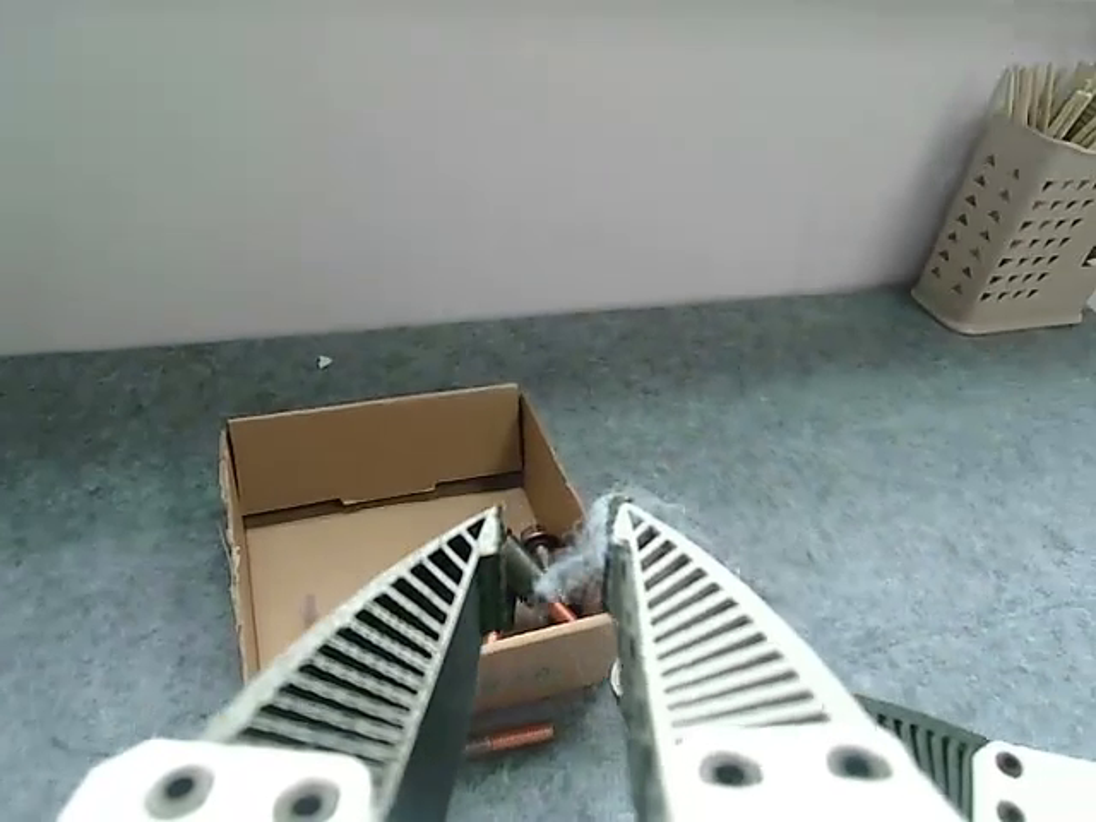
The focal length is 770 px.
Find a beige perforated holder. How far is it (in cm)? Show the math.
Pixel: (1026, 221)
Opposite edges: (983, 333), (1069, 145)
Apparent size = sqrt((1069 - 983)^2 + (333 - 145)^2) = 207 px
Real size ≈ 15.6 cm
Depth = focal length * real size / apparent size = 770 * 15.6 / 207 = 58.0 cm
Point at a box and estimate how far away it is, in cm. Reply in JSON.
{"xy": [369, 442], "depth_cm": 39.7}
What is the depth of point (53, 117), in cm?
39.1
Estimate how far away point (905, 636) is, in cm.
39.4
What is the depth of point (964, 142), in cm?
59.5
